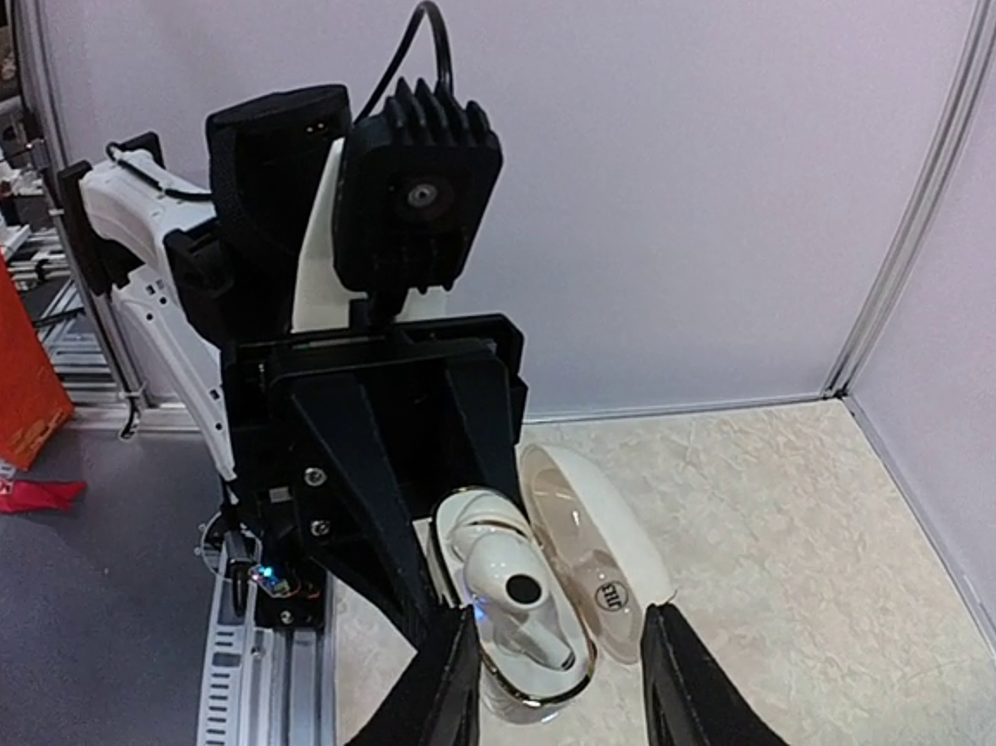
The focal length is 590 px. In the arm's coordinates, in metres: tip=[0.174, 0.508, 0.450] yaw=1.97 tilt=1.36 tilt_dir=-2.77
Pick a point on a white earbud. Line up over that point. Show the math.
White earbud: pixel (506, 572)
Spot straight below the gripper: (552, 658)
Offset right in the picture ≈ -0.010 m
Offset up in the picture ≈ 0.013 m
Picture right, in the arm's axes = (cos(yaw), sin(yaw)) = (cos(1.97), sin(1.97)) = (-0.389, 0.921)
Picture up, in the arm's axes = (-sin(yaw), cos(yaw)) = (-0.921, -0.389)
Move = offset right × picture right + offset up × picture up = -0.010 × (-0.389, 0.921) + 0.013 × (-0.921, -0.389) = (-0.008, -0.014) m
Target = tip + move = (0.174, 0.508) + (-0.008, -0.014) = (0.166, 0.494) m
Length of the move = √((-0.008)² + (-0.014)²) = 0.016 m
Lined up before the move (within 0.02 m)? 0.016 < 0.02, so yes
